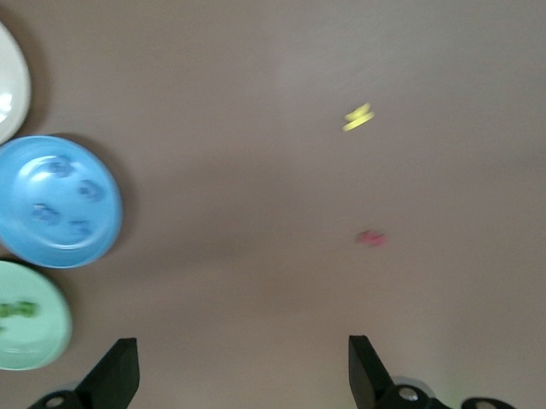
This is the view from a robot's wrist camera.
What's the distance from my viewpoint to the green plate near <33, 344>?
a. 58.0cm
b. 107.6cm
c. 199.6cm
a.
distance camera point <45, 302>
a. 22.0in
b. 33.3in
a.
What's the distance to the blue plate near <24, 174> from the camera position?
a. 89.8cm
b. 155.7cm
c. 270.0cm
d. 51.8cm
d.
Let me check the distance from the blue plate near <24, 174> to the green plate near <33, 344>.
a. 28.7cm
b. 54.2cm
a.
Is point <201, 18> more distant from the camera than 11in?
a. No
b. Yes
b.
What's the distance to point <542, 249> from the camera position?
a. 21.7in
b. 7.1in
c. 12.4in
a.
